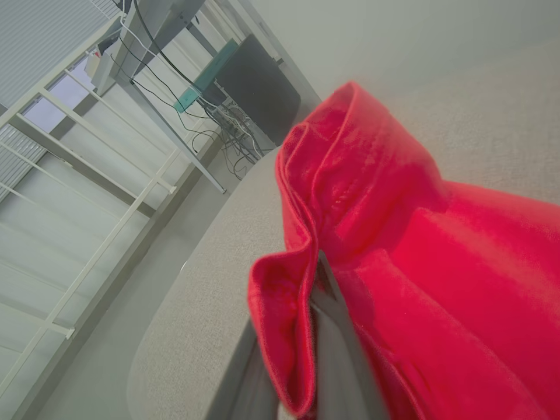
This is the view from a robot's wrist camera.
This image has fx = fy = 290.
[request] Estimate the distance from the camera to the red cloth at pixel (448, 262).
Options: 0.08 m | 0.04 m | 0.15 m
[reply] 0.15 m
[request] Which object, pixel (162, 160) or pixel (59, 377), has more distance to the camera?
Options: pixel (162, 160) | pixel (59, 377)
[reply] pixel (162, 160)
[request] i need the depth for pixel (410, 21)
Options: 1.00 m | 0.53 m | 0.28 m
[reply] 0.53 m
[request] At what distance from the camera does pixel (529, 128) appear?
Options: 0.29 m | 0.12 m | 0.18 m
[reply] 0.18 m
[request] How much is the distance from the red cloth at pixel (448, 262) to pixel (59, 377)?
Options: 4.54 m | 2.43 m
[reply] 2.43 m
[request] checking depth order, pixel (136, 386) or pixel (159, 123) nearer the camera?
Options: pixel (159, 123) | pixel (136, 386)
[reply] pixel (136, 386)
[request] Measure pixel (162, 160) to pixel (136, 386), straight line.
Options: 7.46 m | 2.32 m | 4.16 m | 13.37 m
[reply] 2.32 m
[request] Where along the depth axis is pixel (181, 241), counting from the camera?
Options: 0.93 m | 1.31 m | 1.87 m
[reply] 1.87 m
